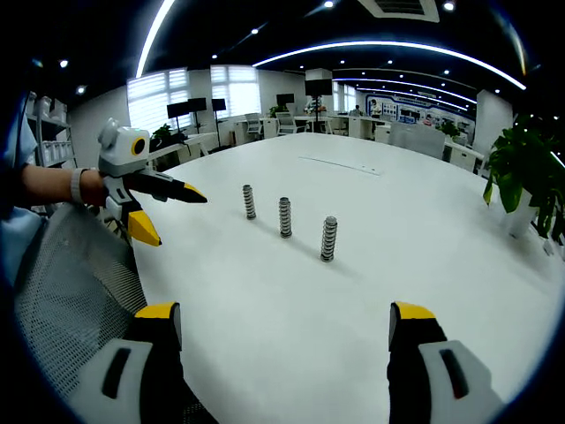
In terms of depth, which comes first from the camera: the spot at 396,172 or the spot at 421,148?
the spot at 396,172
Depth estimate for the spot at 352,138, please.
40.5 in
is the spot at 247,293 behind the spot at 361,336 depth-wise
yes
